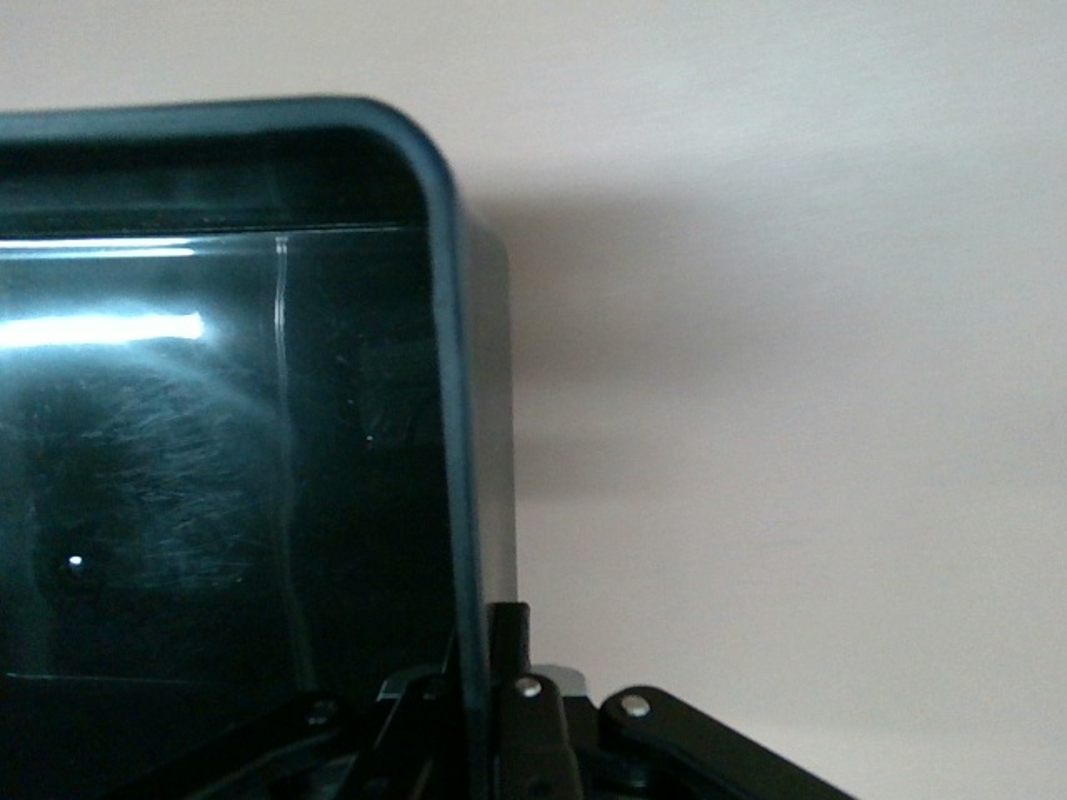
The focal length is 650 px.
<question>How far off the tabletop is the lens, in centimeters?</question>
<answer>26.1</answer>
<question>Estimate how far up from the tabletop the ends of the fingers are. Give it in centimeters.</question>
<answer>12.9</answer>
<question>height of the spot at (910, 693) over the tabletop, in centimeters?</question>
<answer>0.0</answer>
